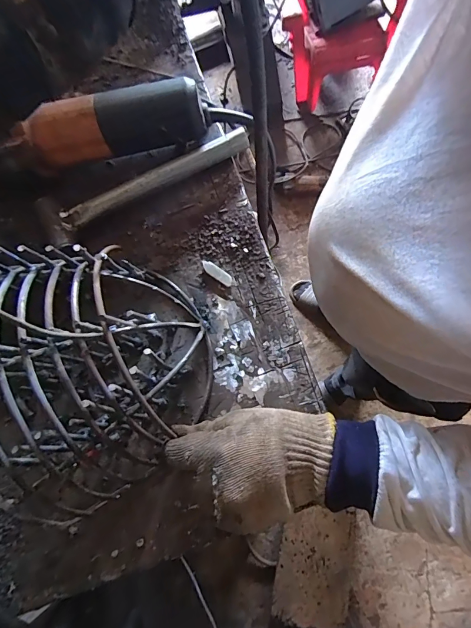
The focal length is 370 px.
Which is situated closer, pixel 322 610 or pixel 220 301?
pixel 220 301

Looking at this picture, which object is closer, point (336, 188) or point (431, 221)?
point (431, 221)

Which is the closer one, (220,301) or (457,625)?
(220,301)

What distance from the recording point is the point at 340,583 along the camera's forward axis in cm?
95.9

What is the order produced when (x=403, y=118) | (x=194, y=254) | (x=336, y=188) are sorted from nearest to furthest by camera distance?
(x=403, y=118) < (x=336, y=188) < (x=194, y=254)

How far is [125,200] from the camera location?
1.367ft

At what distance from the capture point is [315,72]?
1.334 m

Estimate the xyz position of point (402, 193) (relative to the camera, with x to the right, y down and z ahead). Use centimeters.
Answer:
(11.7, -8.3, 24.5)

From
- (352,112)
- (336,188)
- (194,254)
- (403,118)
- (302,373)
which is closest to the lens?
(403,118)

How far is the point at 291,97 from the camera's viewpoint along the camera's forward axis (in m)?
1.492

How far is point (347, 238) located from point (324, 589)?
1047mm

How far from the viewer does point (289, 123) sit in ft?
4.796

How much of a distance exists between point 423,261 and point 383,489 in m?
0.161

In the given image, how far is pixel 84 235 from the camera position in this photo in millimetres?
415

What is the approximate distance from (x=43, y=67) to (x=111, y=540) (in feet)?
1.164

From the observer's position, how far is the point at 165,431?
317mm

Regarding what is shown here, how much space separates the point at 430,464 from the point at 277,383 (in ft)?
0.486

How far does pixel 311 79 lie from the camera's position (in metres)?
1.365

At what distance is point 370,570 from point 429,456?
1.093 m

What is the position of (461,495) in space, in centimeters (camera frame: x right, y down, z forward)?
(15.5, 12.4, 23.6)

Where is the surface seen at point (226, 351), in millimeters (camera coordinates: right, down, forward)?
(-7, 38, 372)

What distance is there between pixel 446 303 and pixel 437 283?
1.4 cm

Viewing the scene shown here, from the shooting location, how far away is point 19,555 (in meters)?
0.348
